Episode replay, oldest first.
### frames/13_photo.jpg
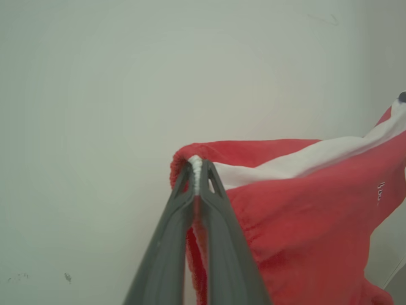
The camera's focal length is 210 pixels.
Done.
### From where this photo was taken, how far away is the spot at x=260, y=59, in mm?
296

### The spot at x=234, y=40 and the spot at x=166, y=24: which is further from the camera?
spot at x=234, y=40

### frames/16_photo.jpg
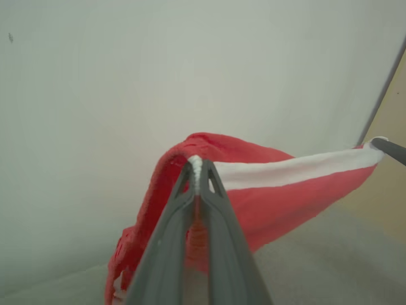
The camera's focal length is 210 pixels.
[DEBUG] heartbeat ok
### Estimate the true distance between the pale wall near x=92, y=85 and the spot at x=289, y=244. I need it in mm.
446

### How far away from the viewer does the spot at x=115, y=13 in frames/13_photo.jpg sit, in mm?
194

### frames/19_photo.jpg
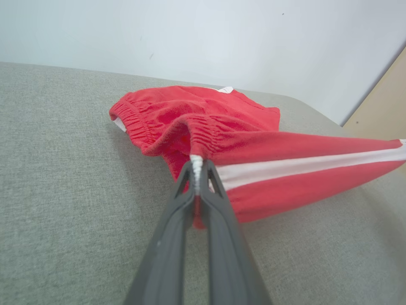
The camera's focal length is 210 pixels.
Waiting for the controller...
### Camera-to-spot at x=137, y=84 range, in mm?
346

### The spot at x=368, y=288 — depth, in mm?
198

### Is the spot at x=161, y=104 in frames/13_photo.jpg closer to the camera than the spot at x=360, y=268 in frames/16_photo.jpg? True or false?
True

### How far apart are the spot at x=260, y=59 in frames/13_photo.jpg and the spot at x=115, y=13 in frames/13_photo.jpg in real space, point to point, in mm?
194

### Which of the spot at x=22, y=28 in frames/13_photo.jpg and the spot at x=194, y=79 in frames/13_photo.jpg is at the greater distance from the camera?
spot at x=194, y=79 in frames/13_photo.jpg

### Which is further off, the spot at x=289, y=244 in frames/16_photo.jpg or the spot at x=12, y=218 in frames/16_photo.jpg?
spot at x=289, y=244 in frames/16_photo.jpg

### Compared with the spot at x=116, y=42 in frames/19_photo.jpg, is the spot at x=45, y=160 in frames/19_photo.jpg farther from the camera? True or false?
False

